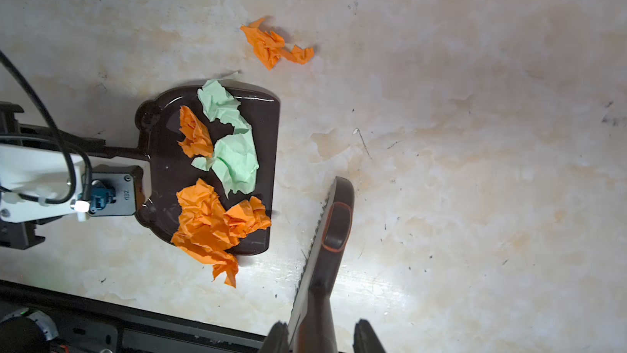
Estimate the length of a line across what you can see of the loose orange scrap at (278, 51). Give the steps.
True size ~ 6.9 cm
Opposite edges: (240, 28), (299, 64)
Apparent size = sqrt((299 - 240)**2 + (64 - 28)**2) = 69 px
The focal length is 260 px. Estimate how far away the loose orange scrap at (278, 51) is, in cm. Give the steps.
Depth = focal length * true size / apparent size = 260 * 6.9 / 69 = 26.0 cm
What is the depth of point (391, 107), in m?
0.28
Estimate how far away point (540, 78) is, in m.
0.27
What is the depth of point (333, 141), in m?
0.28
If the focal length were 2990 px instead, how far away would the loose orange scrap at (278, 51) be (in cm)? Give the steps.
Depth = focal length * true size / apparent size = 2990 * 6.9 / 69 = 299.0 cm
